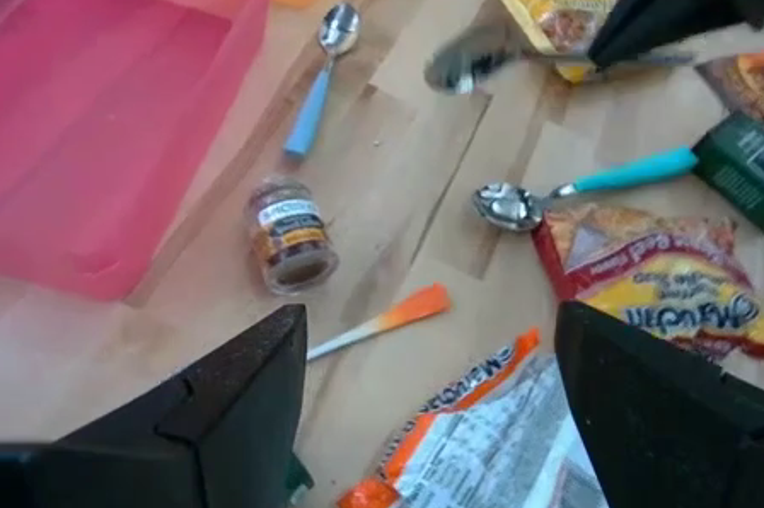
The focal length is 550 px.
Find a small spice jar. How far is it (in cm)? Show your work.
Location: (289, 239)
Edge pixels: (265, 179), (308, 287)
Apparent span = sqrt((308 - 265)**2 + (287 - 179)**2) = 116 px
True span ~ 6.5 cm
Depth = focal length * true span / apparent span = 550 * 6.5 / 116 = 30.8 cm
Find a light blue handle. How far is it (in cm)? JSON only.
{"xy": [669, 164], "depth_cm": 40.3}
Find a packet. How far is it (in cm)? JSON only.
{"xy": [648, 266], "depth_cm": 31.7}
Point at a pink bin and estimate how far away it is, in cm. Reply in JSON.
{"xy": [46, 43], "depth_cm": 37.5}
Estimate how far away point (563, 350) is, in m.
0.10
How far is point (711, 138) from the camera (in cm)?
40.3
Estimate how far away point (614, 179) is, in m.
0.39
